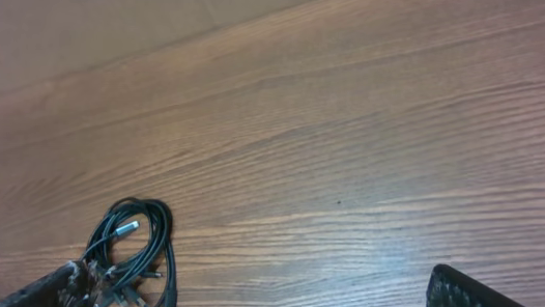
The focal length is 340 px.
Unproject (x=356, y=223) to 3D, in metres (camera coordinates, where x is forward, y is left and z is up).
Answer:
(0.362, -0.091, -0.075)

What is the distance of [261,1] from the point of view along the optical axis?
1.882 ft

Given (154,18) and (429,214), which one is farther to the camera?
(154,18)

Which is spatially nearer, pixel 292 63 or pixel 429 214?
pixel 429 214

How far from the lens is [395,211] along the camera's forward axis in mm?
358

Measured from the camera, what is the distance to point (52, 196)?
1.695 feet

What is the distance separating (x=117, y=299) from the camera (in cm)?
39.1

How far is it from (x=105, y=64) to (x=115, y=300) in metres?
0.464

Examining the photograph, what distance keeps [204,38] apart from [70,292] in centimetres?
58.3

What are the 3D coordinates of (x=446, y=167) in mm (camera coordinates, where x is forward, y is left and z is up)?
(366, -188, -15)

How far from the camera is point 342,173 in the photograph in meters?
0.397

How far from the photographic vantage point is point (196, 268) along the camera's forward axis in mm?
388

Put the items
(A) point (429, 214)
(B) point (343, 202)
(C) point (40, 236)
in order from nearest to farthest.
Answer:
(A) point (429, 214)
(B) point (343, 202)
(C) point (40, 236)

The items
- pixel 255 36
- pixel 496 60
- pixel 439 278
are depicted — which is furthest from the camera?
pixel 255 36

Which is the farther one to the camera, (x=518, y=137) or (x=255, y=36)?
(x=255, y=36)

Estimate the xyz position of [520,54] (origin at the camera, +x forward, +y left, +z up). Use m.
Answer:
(0.409, -0.299, 0.119)

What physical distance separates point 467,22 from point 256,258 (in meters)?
0.416

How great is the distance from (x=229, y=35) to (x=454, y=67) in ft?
1.178

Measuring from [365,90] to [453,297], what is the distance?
0.390 m

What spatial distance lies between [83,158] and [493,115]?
1.907 feet

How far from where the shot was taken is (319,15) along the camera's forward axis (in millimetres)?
550

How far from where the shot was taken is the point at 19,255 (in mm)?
475

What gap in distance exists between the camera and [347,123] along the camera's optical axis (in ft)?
1.407
